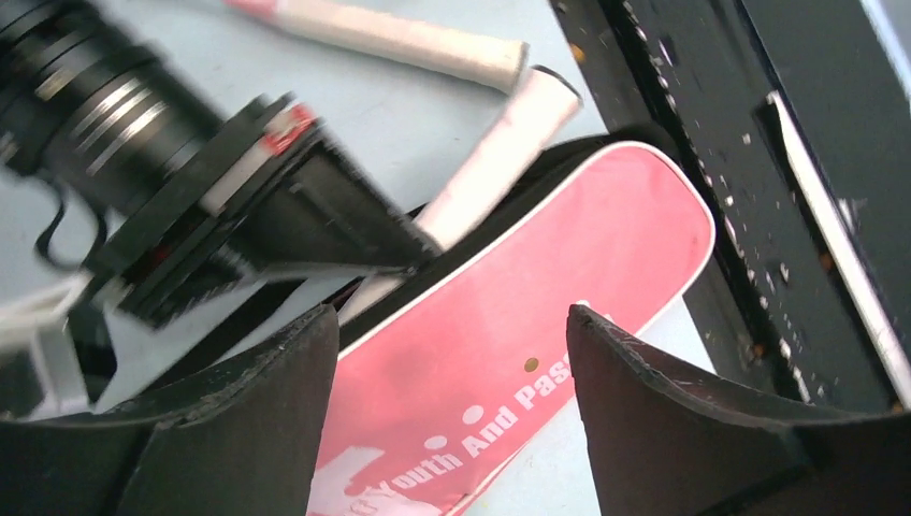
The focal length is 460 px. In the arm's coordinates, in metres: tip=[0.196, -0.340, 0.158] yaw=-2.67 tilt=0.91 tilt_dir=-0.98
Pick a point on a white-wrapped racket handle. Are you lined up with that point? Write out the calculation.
White-wrapped racket handle: at (545, 102)
Where the gripper would land if lowered straight down: (475, 300)
Gap right in the image ≈ 0.032 m
Gap up in the image ≈ 0.090 m
Image right, in the arm's axes = (cos(yaw), sin(yaw)) = (cos(-2.67), sin(-2.67)) = (-0.891, -0.454)
Image up, in the arm's axes = (-sin(yaw), cos(yaw)) = (0.454, -0.891)
Move = gap right × image right + gap up × image up = 0.032 × (-0.891, -0.454) + 0.090 × (0.454, -0.891) = (0.012, -0.095) m
New position = tip + move = (0.196, -0.340) + (0.012, -0.095) = (0.208, -0.435) m
Length of the move = √(0.012² + (-0.095)²) = 0.096 m
Lined up (within 0.02 m)? 0.096 ≥ 0.02, so no
